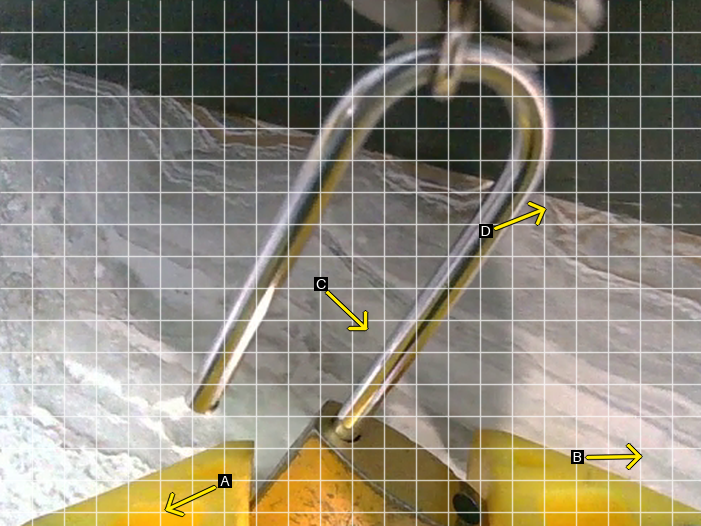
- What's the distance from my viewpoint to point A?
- Close to 2.8 inches.
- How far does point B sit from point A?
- 3.0 inches
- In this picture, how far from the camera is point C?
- I'd estimate 4.1 inches.
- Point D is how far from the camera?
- 4.0 inches.
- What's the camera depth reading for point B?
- The depth is 3.7 inches.
